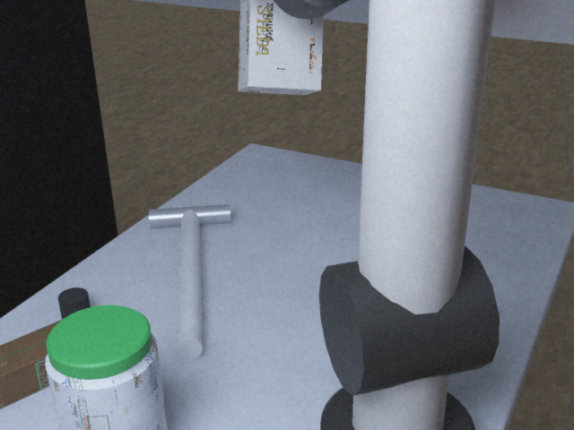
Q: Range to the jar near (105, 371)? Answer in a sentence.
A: The jar near (105, 371) sits about 56.0 centimeters away.
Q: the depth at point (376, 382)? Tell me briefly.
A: About 54.7 centimeters from the camera.
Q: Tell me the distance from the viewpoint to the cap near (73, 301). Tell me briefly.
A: Maybe 82.0 centimeters.
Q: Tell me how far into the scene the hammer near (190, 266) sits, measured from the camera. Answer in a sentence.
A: It's roughly 88.6 centimeters from the lens.
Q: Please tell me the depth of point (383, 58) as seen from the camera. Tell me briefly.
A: About 46.2 centimeters from the camera.
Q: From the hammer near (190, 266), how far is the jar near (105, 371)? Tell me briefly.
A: 33.2 centimeters or so.
